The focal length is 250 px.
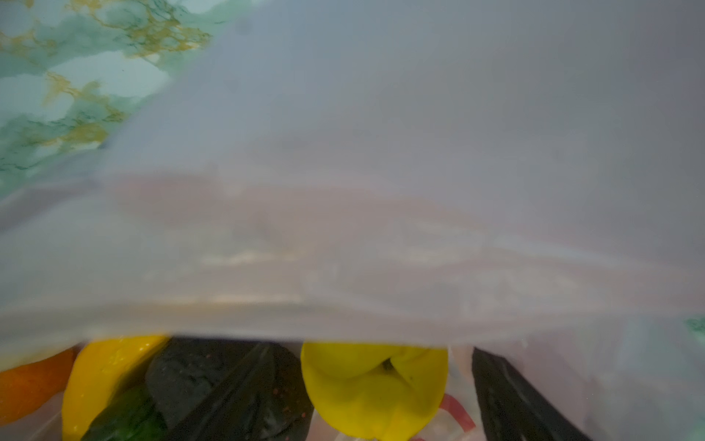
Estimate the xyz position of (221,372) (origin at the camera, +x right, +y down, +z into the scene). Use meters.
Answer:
(-0.073, 0.072, 0.119)

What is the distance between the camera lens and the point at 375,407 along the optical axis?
10.3 cm

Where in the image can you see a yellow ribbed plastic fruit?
[373, 385]

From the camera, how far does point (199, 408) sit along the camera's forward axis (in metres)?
0.06

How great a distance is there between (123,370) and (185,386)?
1.81 inches

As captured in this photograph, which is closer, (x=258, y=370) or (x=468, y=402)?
(x=258, y=370)

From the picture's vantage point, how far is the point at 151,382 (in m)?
0.12

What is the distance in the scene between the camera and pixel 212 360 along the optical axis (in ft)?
0.40

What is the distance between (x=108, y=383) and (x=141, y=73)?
18.2 centimetres

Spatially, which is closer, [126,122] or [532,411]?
[532,411]

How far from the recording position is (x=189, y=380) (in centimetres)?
11.8

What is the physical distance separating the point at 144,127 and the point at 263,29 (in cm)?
10.5

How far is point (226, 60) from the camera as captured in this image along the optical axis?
173 millimetres

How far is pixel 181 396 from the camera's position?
0.381 feet

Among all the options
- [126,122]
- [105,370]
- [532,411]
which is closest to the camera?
[532,411]

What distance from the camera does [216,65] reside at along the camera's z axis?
6.81 inches

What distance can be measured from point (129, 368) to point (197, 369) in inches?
1.85

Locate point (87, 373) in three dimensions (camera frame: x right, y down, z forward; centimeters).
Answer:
(-14.8, 7.7, 12.8)
